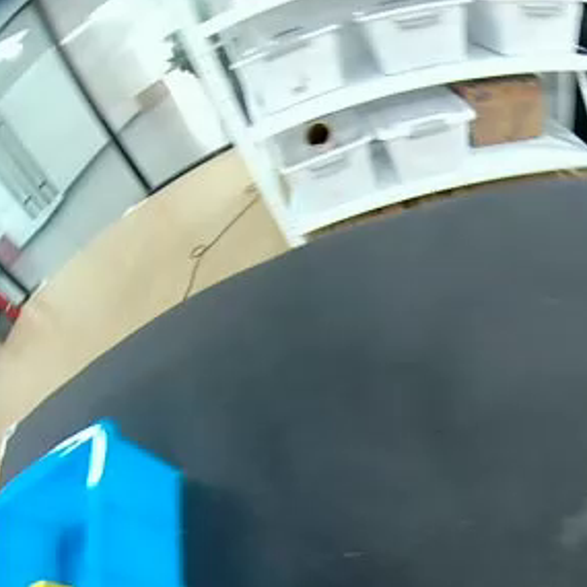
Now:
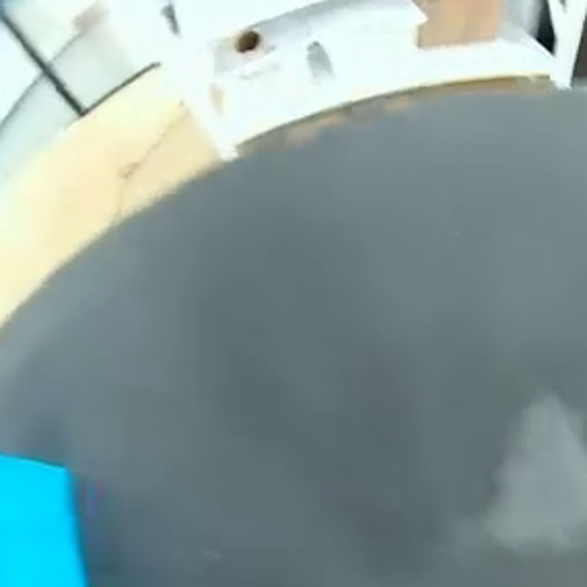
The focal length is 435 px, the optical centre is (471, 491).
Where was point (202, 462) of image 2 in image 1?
[329, 472]
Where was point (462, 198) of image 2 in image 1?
[544, 265]
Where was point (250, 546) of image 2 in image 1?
[373, 544]
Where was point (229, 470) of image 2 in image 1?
[356, 479]
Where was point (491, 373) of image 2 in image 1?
[583, 399]
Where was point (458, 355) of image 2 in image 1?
[555, 385]
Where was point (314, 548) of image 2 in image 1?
[436, 544]
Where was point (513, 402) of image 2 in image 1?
out of view
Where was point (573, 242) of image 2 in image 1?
out of view
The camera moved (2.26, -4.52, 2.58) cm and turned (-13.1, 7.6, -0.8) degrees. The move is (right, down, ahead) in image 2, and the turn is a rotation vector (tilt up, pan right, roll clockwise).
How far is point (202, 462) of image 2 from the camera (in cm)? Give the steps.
Same point in image 1: (329, 472)
Lens distortion: too large to triangulate
Depth ≈ 17.1 cm
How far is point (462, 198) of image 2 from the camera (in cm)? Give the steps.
Same point in image 1: (544, 265)
Lens distortion: too large to triangulate
Depth ≈ 18.3 cm
